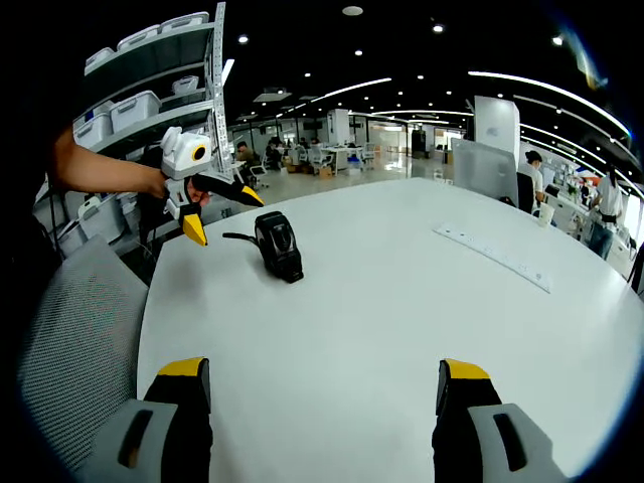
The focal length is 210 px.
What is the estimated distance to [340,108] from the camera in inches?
189.67

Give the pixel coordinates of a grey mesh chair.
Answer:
[70,332]

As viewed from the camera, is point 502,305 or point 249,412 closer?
point 249,412

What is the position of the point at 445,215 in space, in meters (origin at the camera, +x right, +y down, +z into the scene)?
(0.316, -0.107, 0.488)

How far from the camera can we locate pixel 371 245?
14.74 inches

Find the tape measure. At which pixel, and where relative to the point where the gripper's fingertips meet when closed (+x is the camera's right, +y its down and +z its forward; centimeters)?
(279, 245), offset (-6.8, -7.8, 16.8)

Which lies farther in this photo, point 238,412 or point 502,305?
point 502,305

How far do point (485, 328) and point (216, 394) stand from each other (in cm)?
30.0

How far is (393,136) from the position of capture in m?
4.71

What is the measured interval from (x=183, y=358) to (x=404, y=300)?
27.6cm

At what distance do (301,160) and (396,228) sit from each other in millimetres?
5228

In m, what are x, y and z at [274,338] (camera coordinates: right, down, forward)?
(-0.055, 0.089, 0.215)

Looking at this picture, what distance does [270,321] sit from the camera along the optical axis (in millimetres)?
238

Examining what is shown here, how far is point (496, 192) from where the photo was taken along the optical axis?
0.83 meters

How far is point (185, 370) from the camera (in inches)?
2.94

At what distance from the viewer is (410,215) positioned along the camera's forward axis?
1.616 feet

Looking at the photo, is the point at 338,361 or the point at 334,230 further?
the point at 334,230

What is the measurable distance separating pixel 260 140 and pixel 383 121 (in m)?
3.39

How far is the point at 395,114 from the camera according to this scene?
4.60 metres
